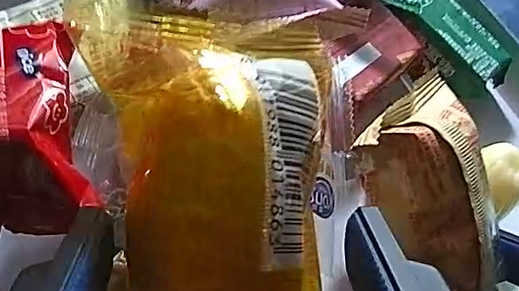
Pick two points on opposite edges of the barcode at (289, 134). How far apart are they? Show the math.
Physical size ≈ 4.6 cm
Edges: (287, 60), (294, 267)
Size in pixels = √((294 - 287)² + (267 - 60)²) = 207 px
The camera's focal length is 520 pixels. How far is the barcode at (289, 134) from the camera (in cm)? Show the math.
Distance = focal length × physical size / size in pixels = 520 × 4.6 / 207 = 11.6 cm
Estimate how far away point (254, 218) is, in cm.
10.5
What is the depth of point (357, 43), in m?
0.212
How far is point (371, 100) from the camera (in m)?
0.202
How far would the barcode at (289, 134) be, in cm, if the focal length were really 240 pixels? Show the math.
Distance = focal length × physical size / size in pixels = 240 × 4.6 / 207 = 5.3 cm
